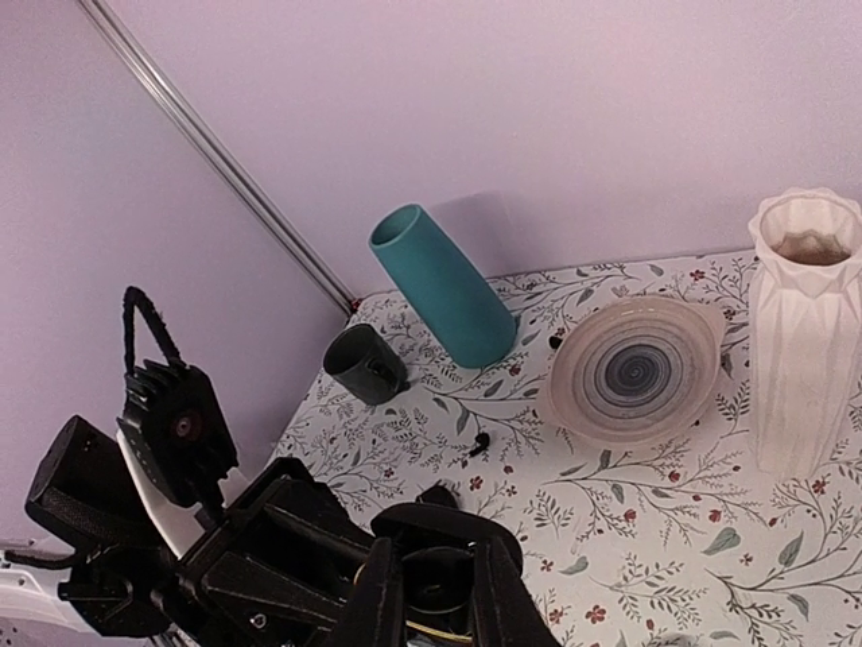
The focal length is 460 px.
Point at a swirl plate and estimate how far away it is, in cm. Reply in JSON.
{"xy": [633, 374], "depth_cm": 44.6}
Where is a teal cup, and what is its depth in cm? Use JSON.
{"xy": [445, 286], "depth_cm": 50.9}
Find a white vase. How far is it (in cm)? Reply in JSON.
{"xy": [806, 344], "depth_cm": 18.8}
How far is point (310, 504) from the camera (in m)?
0.178
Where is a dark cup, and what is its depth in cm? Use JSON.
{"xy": [364, 364], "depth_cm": 59.2}
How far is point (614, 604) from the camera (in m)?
0.311
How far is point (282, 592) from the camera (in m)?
0.138
